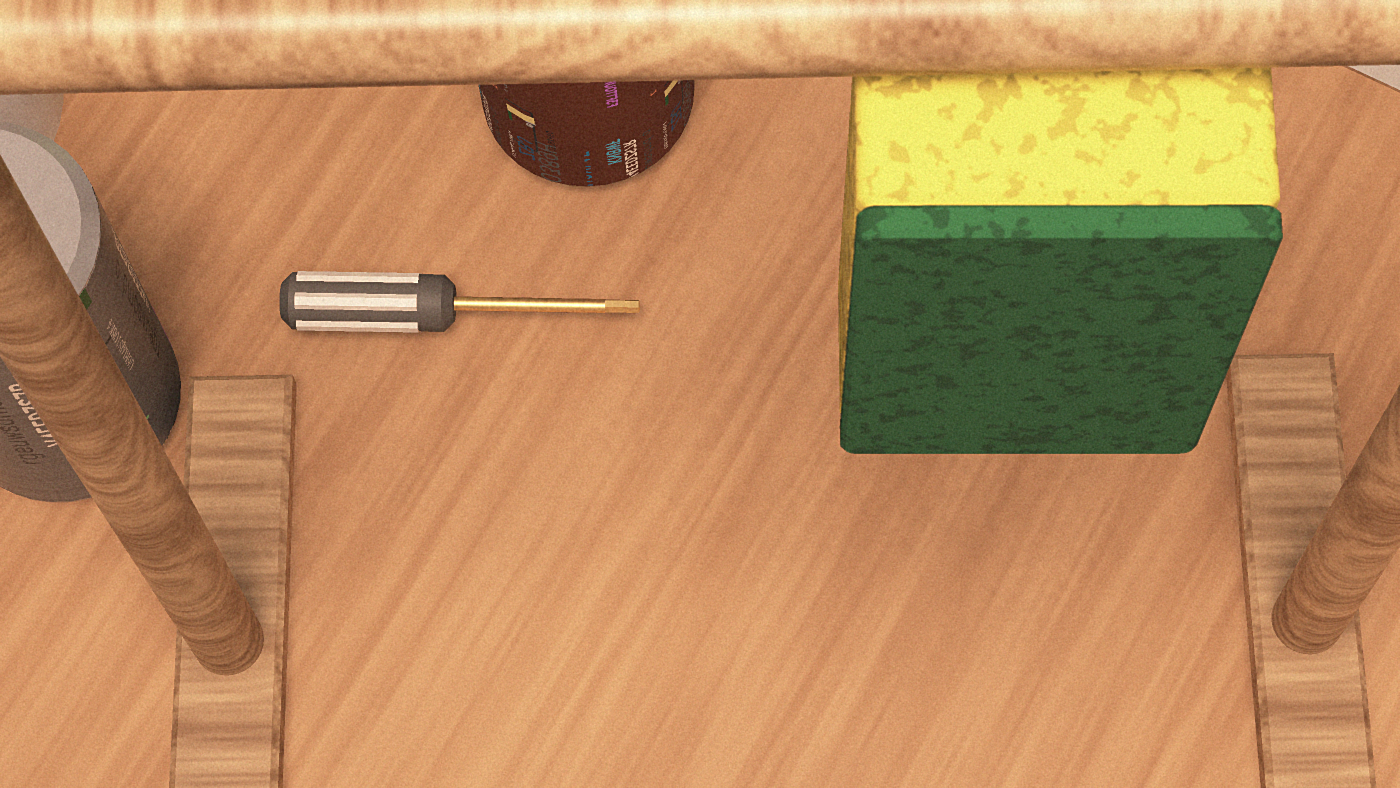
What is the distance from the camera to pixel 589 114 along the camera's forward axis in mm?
836

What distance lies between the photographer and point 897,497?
851mm

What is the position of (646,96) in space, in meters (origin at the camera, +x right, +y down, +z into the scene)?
(-0.015, -0.084, 0.840)

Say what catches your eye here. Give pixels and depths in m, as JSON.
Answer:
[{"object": "sponge", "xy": [1050, 257], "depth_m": 0.495}]

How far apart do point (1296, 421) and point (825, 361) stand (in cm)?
13.6

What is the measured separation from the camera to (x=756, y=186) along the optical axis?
0.886 metres

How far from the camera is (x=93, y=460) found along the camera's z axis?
65.6 centimetres

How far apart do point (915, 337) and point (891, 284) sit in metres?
0.025

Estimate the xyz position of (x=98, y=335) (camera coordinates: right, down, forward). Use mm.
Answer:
(-126, -12, 620)

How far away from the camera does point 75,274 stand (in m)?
0.749

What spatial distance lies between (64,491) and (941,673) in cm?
25.3

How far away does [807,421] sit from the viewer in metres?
0.860

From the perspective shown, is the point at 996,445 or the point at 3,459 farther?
the point at 3,459

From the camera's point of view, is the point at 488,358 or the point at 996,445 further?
the point at 488,358

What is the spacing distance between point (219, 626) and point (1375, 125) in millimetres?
374

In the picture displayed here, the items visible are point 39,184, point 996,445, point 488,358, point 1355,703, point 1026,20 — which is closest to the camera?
point 1026,20

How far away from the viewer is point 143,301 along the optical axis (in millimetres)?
812

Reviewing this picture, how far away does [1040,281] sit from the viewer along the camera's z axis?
50.4 centimetres
